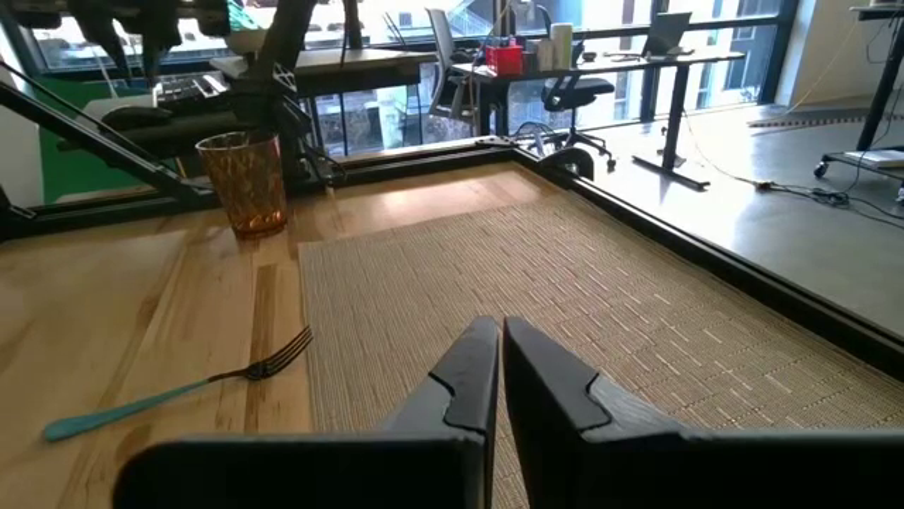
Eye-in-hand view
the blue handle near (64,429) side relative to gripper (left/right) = left
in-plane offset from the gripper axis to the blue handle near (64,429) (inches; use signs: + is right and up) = [-10, -6]
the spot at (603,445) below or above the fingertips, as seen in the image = below
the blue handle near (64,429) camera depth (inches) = 12
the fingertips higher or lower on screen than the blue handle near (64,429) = higher
